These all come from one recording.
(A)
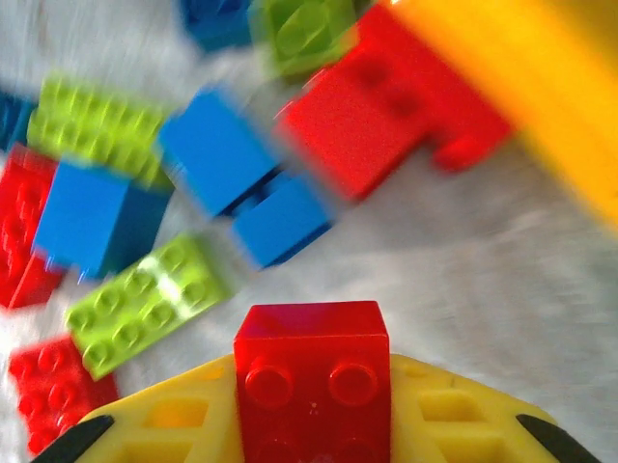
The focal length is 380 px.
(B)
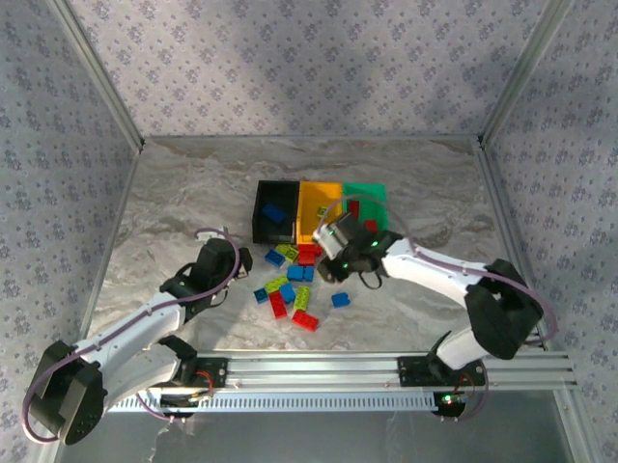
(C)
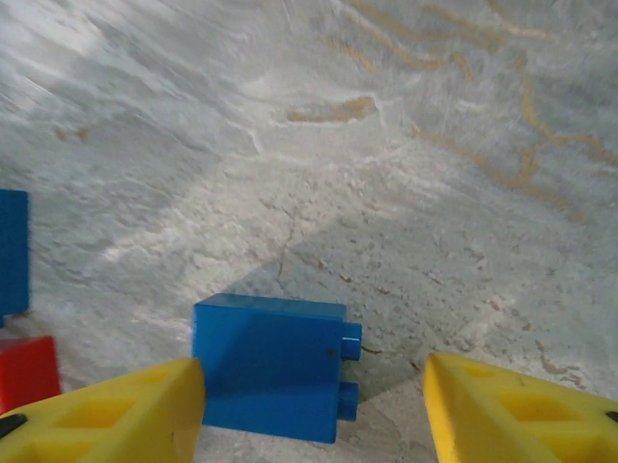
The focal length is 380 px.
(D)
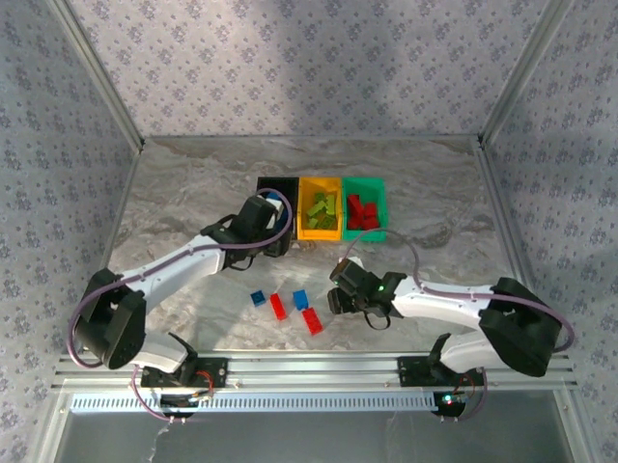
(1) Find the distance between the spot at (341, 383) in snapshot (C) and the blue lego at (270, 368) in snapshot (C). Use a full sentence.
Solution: A straight line from the spot at (341, 383) in snapshot (C) to the blue lego at (270, 368) in snapshot (C) would be 1.9 centimetres long.
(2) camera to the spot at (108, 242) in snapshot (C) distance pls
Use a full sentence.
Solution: The range from the camera to the spot at (108, 242) in snapshot (C) is 11.6 centimetres.
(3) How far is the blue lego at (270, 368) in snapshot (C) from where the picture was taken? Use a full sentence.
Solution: The blue lego at (270, 368) in snapshot (C) lies at roughly 9.0 centimetres from the camera.
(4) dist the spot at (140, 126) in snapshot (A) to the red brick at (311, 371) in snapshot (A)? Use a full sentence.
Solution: The direct distance between the spot at (140, 126) in snapshot (A) and the red brick at (311, 371) in snapshot (A) works out to 12.8 centimetres.
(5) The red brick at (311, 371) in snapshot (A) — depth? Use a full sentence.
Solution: The distance between the lens and the red brick at (311, 371) in snapshot (A) is 7.4 centimetres.
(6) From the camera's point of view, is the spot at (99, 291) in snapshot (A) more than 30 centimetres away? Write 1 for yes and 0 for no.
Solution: 0
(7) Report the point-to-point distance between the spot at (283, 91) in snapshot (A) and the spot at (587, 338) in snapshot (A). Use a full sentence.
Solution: The actual distance between the spot at (283, 91) in snapshot (A) and the spot at (587, 338) in snapshot (A) is close to 15.8 centimetres.
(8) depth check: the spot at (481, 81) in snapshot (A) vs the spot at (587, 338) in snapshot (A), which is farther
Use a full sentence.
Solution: Ranking the spot at (481, 81) in snapshot (A) and the spot at (587, 338) in snapshot (A) by depth, the farther comes out as the spot at (587, 338) in snapshot (A).
